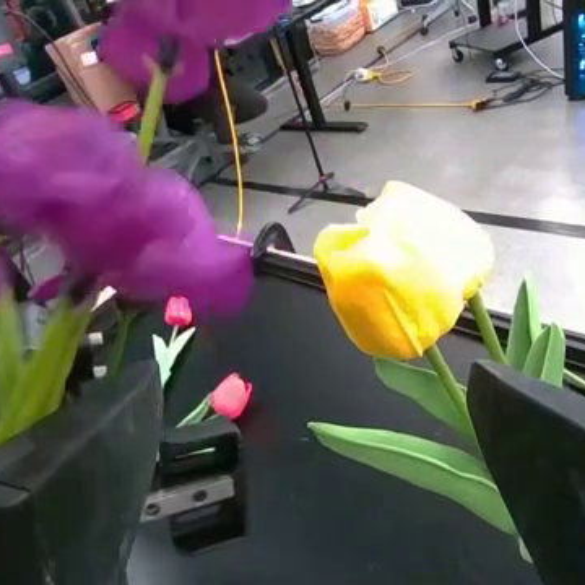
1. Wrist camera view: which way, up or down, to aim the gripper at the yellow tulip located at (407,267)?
up
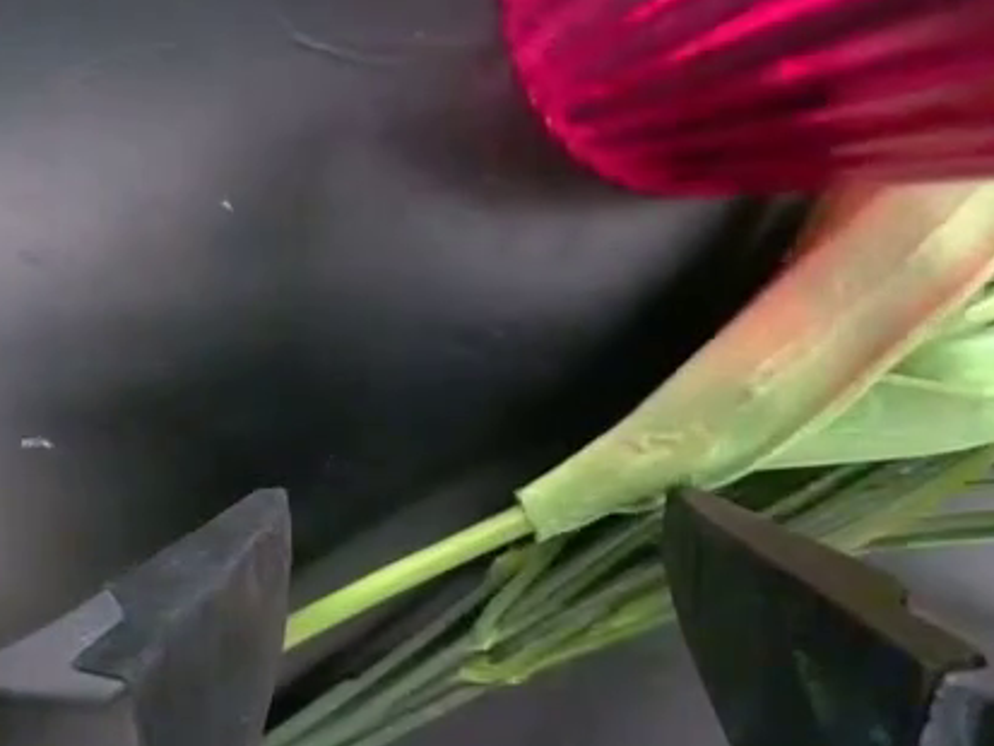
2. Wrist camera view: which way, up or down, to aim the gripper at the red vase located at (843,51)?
up
